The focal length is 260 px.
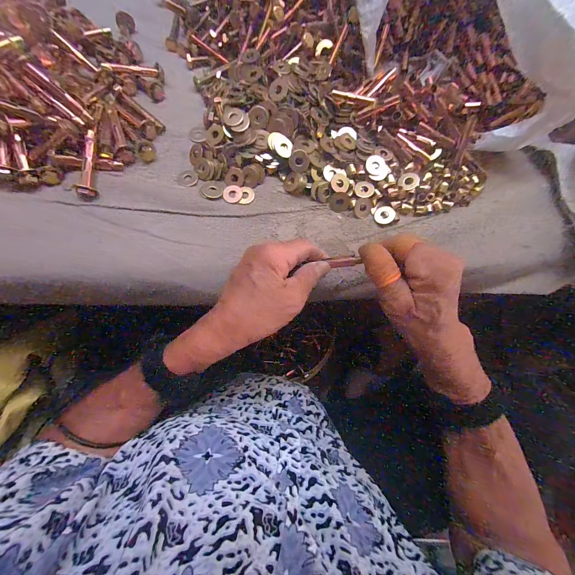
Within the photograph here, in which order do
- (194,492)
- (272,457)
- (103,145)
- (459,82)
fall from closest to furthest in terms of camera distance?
(194,492)
(272,457)
(103,145)
(459,82)

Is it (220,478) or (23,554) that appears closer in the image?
(23,554)

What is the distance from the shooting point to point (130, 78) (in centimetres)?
29.4

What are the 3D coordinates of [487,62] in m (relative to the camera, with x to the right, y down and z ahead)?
(0.223, -0.251, 0.295)

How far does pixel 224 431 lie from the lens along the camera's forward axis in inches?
8.79

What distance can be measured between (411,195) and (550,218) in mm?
147

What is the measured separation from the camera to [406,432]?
0.947ft

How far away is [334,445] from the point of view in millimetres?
281

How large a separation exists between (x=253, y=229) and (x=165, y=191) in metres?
0.100

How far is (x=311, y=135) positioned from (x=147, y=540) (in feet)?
1.129

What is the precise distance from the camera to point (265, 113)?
0.270 meters

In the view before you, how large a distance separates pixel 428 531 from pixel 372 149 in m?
0.376

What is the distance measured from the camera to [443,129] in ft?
0.943

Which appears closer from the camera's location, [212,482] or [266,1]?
[212,482]

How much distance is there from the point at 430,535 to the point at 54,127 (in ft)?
1.683

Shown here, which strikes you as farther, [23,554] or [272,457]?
[272,457]

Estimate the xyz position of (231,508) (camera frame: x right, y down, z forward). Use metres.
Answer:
(-0.036, 0.143, 0.171)

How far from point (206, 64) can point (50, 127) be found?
18.8cm

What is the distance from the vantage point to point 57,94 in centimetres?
25.4

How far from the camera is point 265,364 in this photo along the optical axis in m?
0.325

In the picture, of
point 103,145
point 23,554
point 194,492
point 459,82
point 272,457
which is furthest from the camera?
point 459,82

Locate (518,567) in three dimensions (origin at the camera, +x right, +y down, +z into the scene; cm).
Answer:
(17.3, 20.8, 19.7)

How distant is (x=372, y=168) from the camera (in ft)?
0.928
